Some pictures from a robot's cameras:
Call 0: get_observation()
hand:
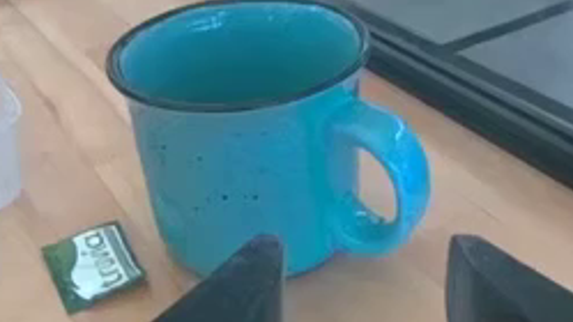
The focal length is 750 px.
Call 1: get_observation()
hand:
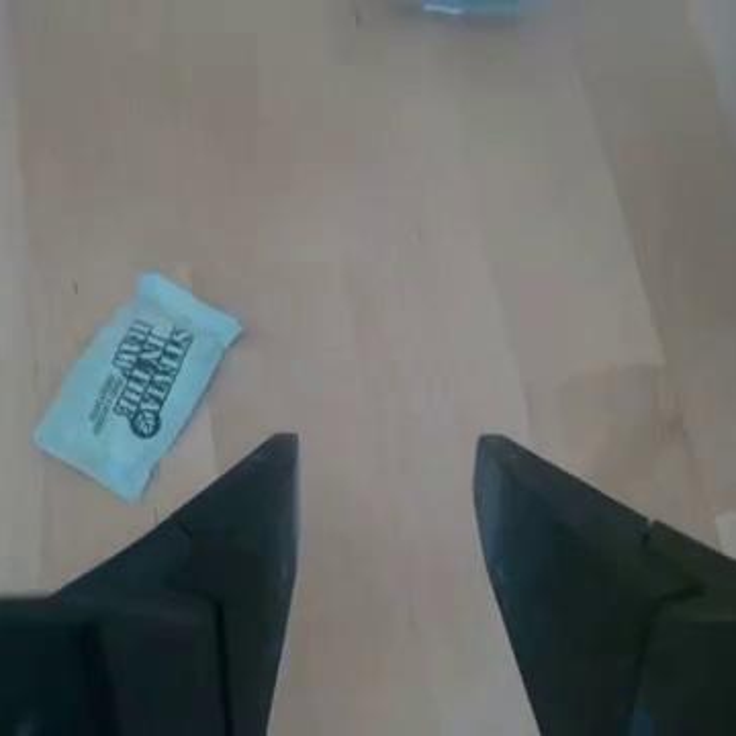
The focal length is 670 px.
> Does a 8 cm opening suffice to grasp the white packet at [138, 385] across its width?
yes
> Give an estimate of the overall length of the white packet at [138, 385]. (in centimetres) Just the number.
5.7
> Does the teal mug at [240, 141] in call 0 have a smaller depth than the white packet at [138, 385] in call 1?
no
